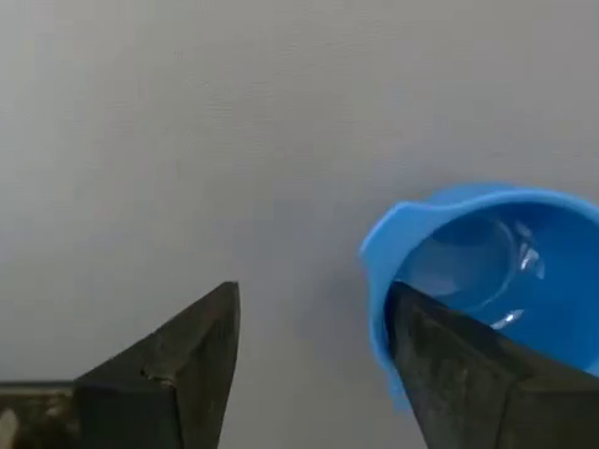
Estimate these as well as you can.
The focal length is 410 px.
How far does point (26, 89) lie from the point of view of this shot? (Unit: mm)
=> 134
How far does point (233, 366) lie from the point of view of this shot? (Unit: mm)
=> 95
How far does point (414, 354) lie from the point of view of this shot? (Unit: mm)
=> 88
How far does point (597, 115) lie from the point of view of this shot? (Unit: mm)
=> 148
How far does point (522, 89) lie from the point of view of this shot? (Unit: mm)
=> 144
